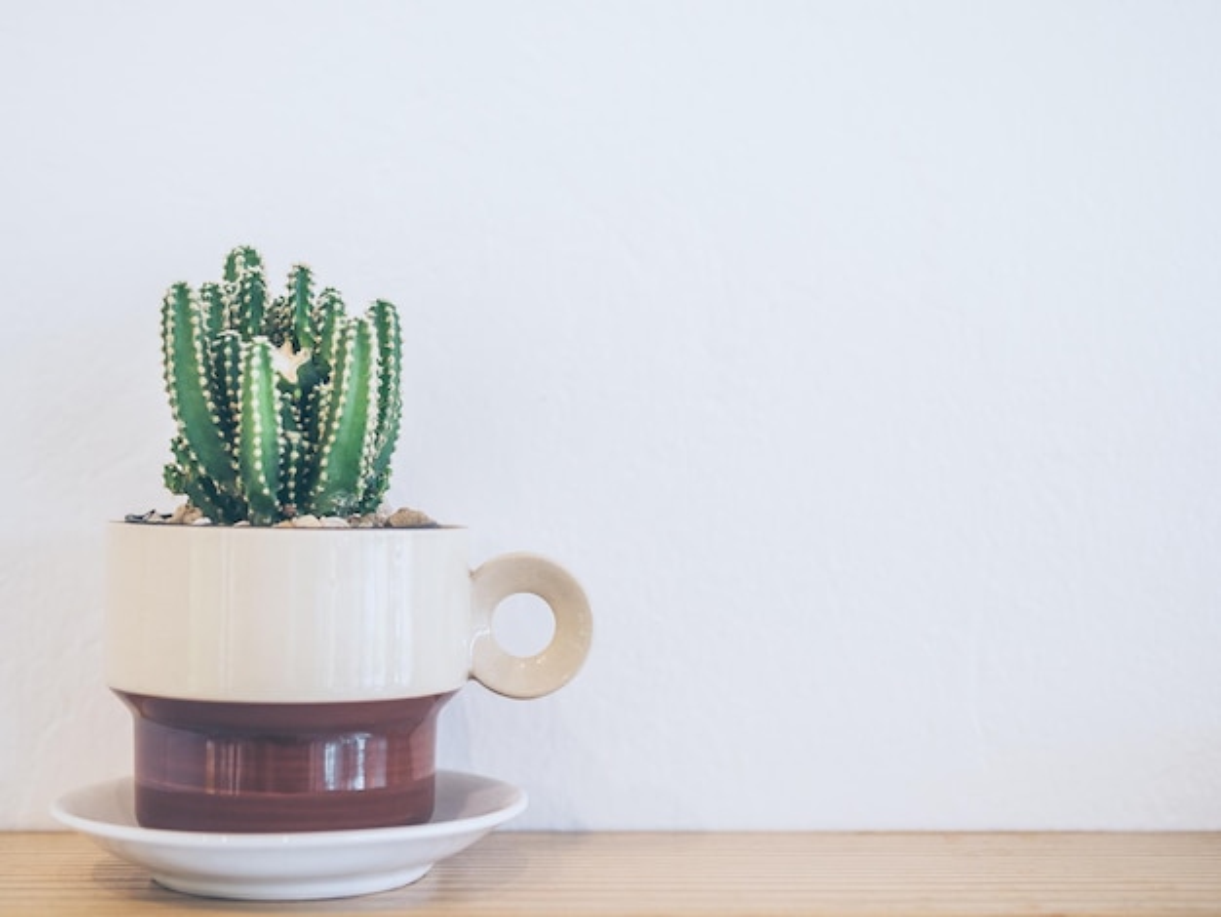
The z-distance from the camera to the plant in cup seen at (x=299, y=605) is 524 mm.
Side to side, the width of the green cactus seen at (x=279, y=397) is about 71 mm.
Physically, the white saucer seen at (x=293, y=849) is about 117 mm in length.
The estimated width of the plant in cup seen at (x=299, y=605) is 115 mm.
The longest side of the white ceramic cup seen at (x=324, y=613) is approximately 123 mm.
